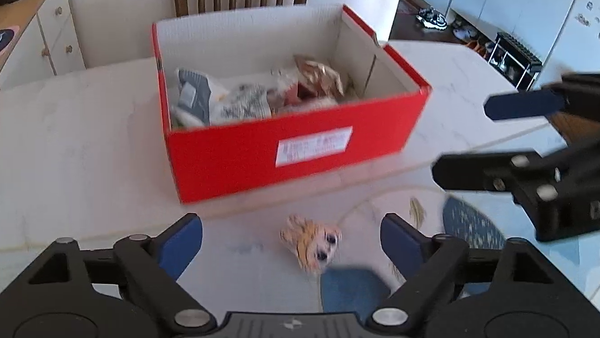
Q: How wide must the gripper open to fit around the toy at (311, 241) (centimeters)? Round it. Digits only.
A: 5
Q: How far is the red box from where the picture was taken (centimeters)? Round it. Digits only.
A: 30
